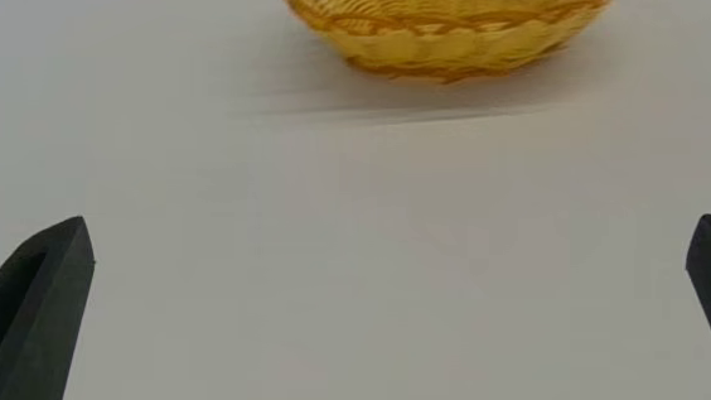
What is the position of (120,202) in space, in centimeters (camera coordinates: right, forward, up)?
(-12.4, 42.9, -0.2)

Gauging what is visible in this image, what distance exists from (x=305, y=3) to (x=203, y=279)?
16.5cm

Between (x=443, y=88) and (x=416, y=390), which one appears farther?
(x=443, y=88)

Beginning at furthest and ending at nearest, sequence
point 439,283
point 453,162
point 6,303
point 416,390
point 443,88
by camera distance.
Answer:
point 443,88, point 453,162, point 439,283, point 416,390, point 6,303

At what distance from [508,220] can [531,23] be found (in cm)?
10.4

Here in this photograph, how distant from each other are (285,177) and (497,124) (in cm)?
11.5

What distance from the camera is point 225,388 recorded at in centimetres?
34.2

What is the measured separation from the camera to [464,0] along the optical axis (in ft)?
1.617

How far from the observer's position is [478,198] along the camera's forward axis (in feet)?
1.315

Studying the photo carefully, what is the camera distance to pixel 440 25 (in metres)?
0.421

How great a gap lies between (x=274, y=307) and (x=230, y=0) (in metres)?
0.258

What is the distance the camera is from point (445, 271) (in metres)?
0.372

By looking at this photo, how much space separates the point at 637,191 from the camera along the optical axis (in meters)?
0.392

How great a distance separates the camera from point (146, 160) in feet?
1.474

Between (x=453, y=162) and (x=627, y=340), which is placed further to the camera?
(x=453, y=162)

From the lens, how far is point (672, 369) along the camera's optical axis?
324 millimetres

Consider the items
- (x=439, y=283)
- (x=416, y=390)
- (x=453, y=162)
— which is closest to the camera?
(x=416, y=390)

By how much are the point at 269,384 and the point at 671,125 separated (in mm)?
242

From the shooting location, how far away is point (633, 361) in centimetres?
32.9

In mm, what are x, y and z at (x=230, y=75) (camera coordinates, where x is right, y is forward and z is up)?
(-75, 493, 73)

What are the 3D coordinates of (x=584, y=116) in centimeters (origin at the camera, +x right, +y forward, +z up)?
(11.9, 43.2, 4.2)

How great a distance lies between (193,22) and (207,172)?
0.471 feet
